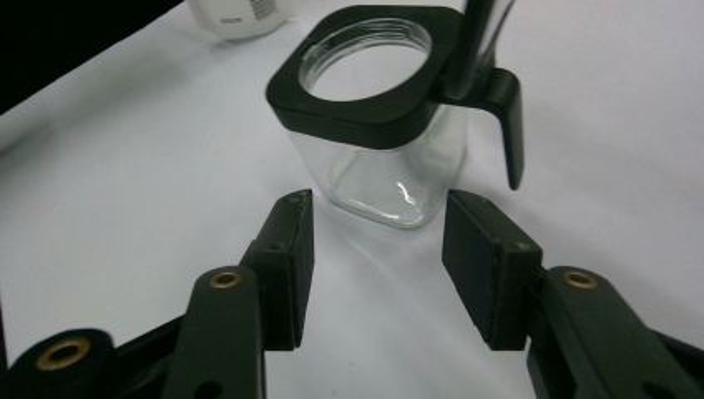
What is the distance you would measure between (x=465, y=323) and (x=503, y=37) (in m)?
0.208

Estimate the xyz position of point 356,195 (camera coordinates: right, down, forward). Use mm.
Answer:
(3, -2, 215)

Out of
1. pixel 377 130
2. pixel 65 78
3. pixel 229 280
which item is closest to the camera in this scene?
pixel 229 280

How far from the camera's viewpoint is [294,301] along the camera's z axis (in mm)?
74

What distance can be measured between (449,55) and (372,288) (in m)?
0.111

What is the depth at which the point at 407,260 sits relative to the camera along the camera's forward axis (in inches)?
7.21

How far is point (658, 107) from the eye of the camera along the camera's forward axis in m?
0.194

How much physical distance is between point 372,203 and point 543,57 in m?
0.153

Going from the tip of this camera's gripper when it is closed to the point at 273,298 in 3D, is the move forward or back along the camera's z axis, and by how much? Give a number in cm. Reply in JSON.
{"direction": "back", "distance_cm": 3.9}

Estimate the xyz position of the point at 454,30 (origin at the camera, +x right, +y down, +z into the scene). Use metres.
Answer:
(0.041, -0.068, 0.144)

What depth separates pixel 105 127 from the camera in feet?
1.112

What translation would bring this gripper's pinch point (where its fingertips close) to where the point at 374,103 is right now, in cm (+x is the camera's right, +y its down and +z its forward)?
(0.0, -4.1, 1.9)

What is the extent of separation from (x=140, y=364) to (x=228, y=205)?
0.185 m

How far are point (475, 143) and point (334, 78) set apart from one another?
93mm

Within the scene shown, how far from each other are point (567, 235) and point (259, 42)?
0.314 meters

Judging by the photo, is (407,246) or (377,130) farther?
(407,246)

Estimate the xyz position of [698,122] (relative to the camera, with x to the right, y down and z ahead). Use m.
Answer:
(0.177, -0.039, 0.183)

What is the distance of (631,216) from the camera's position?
0.165 m

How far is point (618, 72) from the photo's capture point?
0.215 metres

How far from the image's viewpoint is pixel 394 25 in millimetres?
163

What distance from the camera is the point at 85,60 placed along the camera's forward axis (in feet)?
1.484

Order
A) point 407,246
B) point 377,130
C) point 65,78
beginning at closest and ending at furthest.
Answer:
point 377,130
point 407,246
point 65,78

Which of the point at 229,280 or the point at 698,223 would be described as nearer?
the point at 229,280

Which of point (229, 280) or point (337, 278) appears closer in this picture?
point (229, 280)

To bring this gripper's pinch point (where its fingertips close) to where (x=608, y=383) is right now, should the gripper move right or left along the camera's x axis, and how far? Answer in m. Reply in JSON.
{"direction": "right", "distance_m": 0.026}

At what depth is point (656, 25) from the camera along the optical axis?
0.227 m

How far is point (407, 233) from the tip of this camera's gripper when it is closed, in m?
0.083
